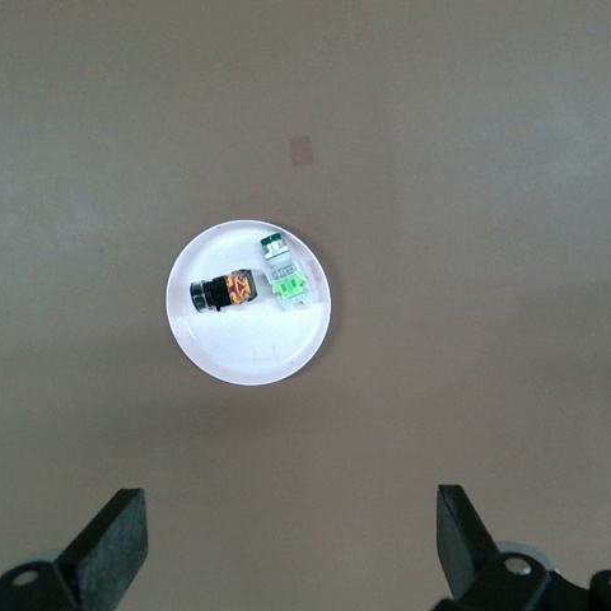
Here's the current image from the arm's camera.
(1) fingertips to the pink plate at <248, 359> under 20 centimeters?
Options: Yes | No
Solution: No
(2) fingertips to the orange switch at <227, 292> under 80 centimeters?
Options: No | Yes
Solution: Yes
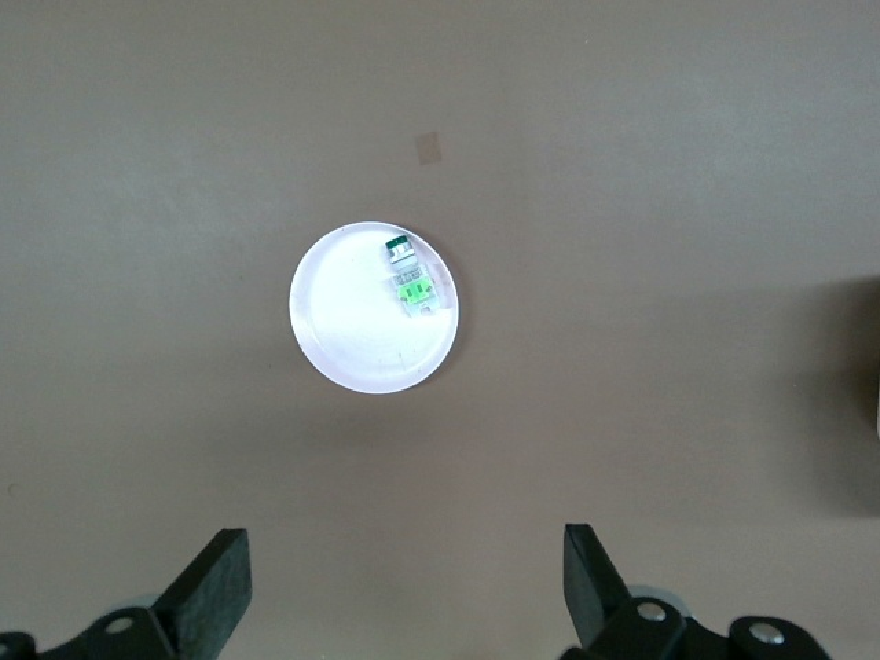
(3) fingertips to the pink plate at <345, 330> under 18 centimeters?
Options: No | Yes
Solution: No
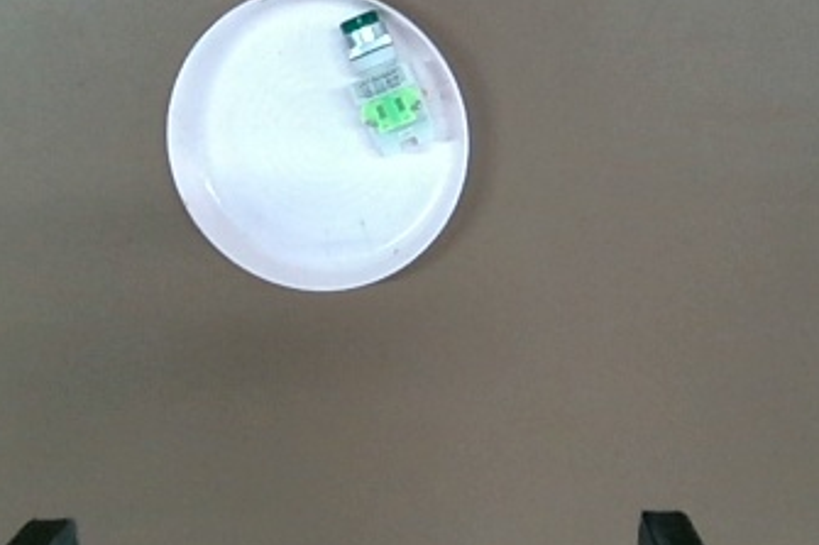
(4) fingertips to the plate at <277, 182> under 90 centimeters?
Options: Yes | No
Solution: Yes
